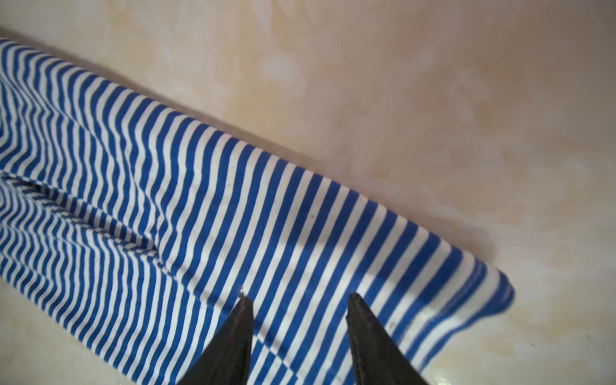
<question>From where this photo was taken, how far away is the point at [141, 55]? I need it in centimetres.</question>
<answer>12.6 centimetres</answer>
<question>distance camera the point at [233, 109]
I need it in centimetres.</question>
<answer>11.7 centimetres</answer>
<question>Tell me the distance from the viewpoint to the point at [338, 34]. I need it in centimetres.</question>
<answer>9.7 centimetres</answer>
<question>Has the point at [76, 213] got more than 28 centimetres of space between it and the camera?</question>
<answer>no</answer>
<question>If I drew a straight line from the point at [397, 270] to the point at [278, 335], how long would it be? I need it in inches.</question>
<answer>3.3 inches</answer>
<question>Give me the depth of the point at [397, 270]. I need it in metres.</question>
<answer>0.105 metres</answer>
